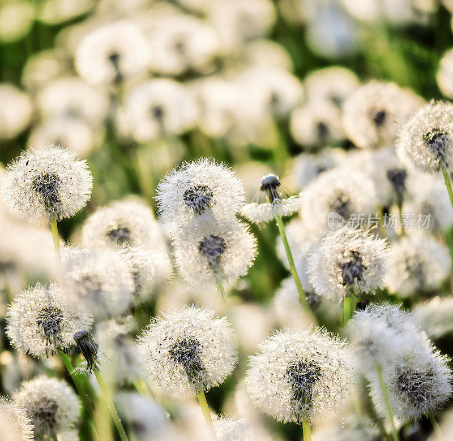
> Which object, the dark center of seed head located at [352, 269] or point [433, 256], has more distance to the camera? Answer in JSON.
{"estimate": "point [433, 256]"}
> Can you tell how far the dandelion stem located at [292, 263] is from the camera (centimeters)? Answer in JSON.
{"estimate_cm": 37.8}
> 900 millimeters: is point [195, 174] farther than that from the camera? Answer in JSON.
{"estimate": false}
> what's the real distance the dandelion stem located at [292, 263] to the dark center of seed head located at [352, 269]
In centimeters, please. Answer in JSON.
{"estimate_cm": 3.2}
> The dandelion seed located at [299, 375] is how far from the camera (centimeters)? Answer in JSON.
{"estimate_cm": 33.9}
